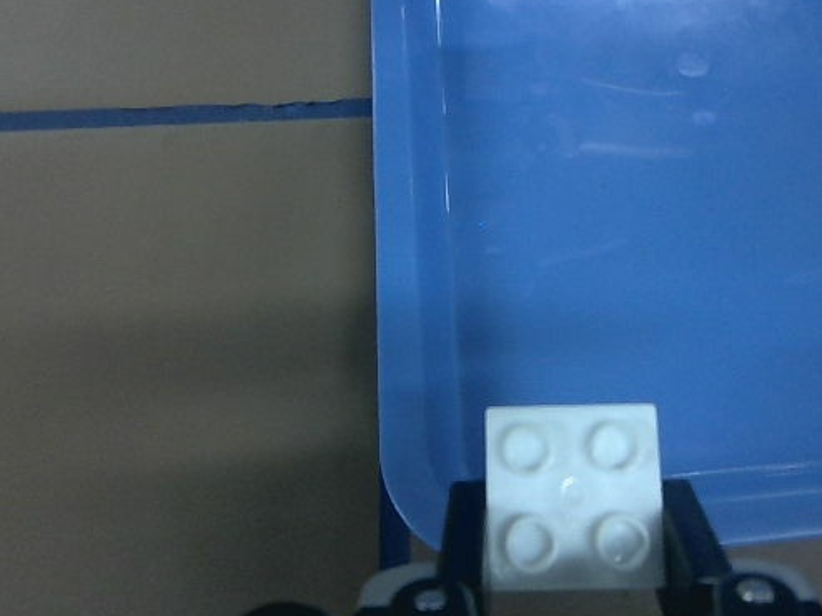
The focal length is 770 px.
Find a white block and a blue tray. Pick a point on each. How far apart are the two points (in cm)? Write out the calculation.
White block: pixel (574, 471), depth ≈ 13.5 cm
Blue tray: pixel (708, 97), depth ≈ 32.6 cm
Gap across the image ≈ 12.6 cm
Depth gap = 32.6 - 13.5 = 19.1 cm
Total distance = √(gap across the image² + depth gap²) = √(12.6² + 19.1²) = 22.9 cm
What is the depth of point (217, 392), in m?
0.272
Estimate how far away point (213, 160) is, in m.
0.313
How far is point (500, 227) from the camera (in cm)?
30.0
